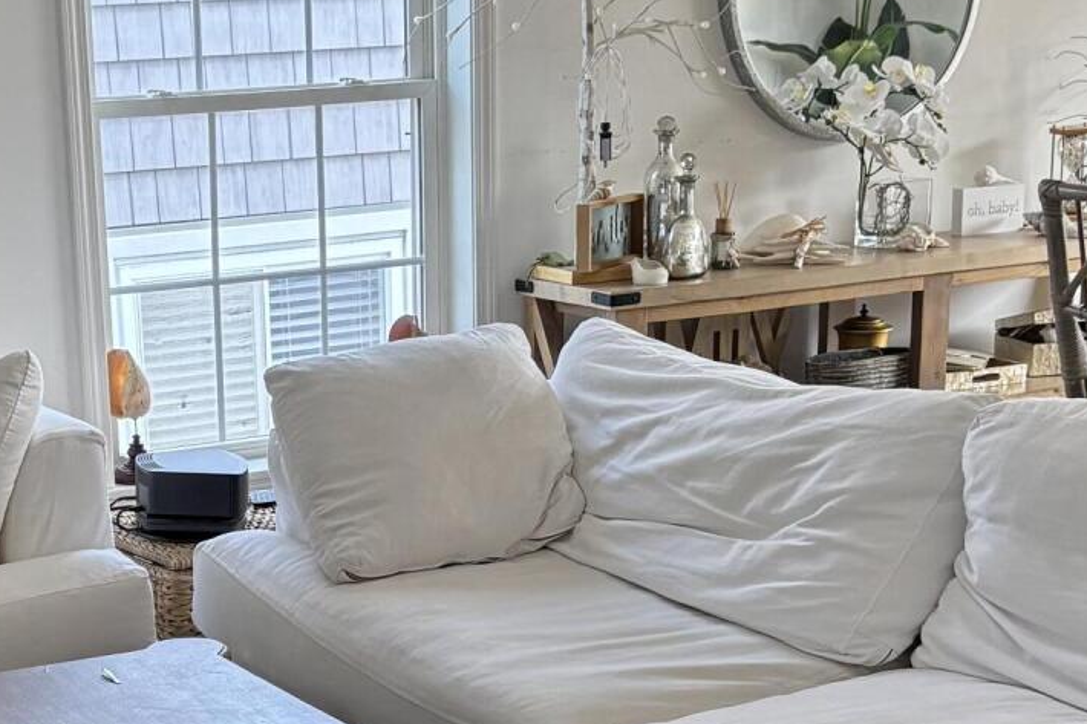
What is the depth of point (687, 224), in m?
5.213
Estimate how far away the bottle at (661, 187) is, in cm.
535.2
